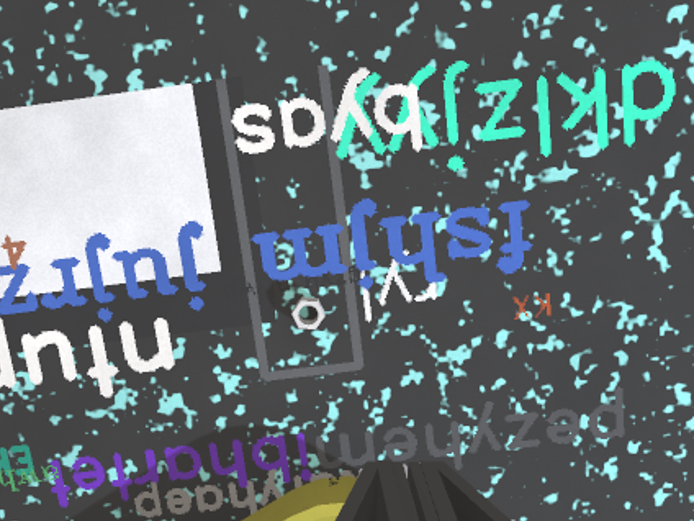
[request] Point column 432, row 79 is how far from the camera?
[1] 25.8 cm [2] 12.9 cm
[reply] 1
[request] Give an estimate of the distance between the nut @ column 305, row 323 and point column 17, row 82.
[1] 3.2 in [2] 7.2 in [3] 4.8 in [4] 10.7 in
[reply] 3
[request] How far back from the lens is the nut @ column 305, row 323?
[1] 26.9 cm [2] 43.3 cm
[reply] 1
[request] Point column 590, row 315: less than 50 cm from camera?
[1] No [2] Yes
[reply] 2
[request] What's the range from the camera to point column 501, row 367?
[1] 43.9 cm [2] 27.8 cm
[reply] 2
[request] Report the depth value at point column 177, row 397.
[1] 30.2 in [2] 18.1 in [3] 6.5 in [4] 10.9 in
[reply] 4
